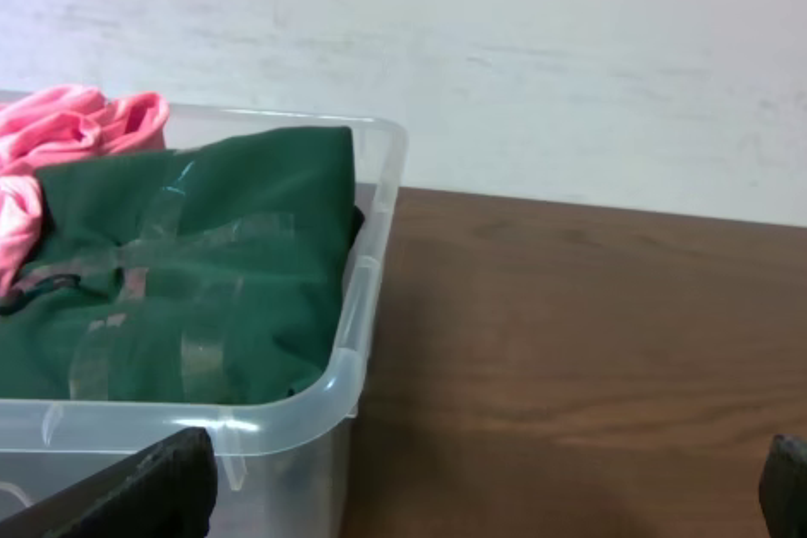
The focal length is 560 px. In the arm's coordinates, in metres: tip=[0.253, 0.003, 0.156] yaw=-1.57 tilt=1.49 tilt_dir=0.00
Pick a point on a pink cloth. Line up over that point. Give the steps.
Pink cloth: at (64, 124)
Going straight down, the gripper lands: below the image
Offset right in the image ≈ -0.208 m
Offset up in the image ≈ 0.201 m
Image right, in the arm's axes = (cos(yaw), sin(yaw)) = (cos(-1.57), sin(-1.57)) = (0.001, -1.000)
Image up, in the arm's axes = (-sin(yaw), cos(yaw)) = (1.000, 0.001)
Move = offset right × image right + offset up × image up = -0.208 × (0.001, -1.000) + 0.201 × (1.000, 0.001) = (0.201, 0.208) m
Goal = tip + move = (0.253, 0.003) + (0.201, 0.208) = (0.454, 0.211) m
Length of the move = √(0.201² + 0.208²) = 0.289 m
Lined up before the move (within 0.02 m)? 0.289 ≥ 0.02, so no
